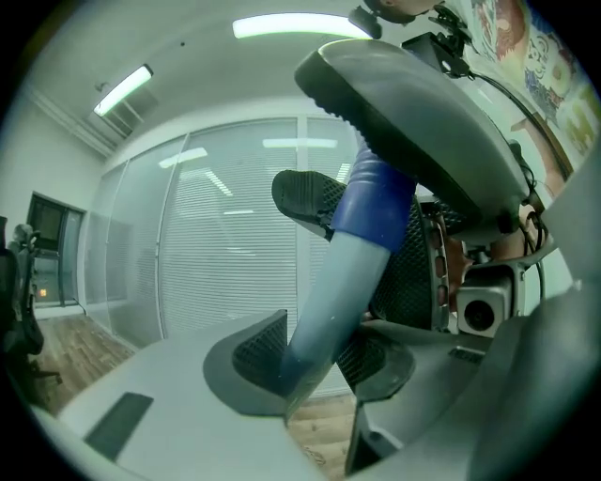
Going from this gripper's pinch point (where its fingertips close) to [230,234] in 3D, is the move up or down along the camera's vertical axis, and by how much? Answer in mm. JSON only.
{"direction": "up", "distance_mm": 93}

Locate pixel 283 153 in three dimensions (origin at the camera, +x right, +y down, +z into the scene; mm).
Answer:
(-175, -711, 1051)

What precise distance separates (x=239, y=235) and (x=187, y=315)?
2.539 feet

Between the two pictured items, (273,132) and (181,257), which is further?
(273,132)

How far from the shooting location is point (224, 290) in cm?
87.9

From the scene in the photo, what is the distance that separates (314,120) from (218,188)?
42.40 inches

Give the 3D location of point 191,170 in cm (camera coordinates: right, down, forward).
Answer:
(-103.9, -63.9, 101.7)

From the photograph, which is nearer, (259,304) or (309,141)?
(259,304)

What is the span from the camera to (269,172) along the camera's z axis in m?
1.021

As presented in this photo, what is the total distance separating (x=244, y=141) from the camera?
107.0 cm

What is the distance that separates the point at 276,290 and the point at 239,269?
0.290 meters

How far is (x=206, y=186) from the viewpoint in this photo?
99.4 cm

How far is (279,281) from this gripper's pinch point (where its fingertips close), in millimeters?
840

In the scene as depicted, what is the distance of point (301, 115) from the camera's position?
1118 mm

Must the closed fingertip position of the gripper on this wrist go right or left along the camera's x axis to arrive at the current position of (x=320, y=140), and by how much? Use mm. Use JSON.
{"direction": "right", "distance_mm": 134}

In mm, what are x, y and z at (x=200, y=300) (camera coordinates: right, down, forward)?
(-765, 444, 860)

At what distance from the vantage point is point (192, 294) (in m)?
0.863

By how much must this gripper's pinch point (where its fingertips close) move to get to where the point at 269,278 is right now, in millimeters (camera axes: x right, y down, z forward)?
(-236, 202, 793)

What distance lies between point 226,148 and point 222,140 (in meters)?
0.151

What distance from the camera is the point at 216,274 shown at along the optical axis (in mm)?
894

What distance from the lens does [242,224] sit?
0.954 m

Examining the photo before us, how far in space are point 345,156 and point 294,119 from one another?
63.0 cm

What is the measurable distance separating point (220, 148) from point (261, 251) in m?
1.043

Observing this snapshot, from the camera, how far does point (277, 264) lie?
919 mm

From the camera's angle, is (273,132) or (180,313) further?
(273,132)
